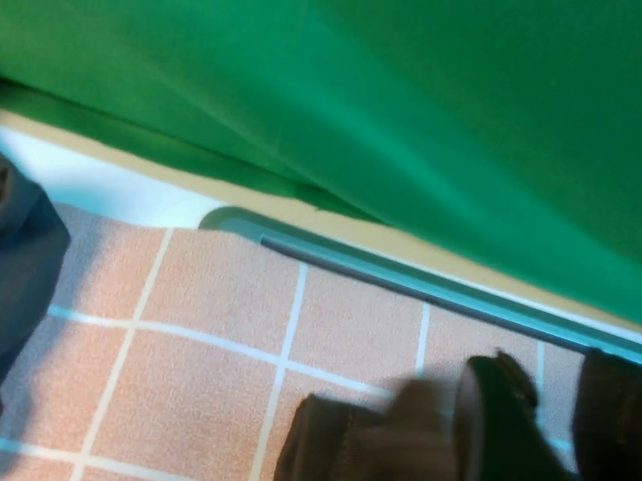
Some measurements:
Find the distance between the surface at 466,214 and the surface at 62,97. Roughly is fine.
about 14 cm
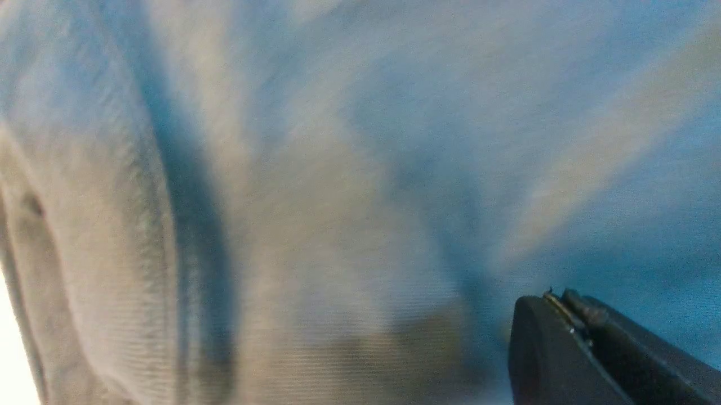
Find the distance between the surface at 611,66 and the surface at 65,372. Roughly is fine.
about 17 cm
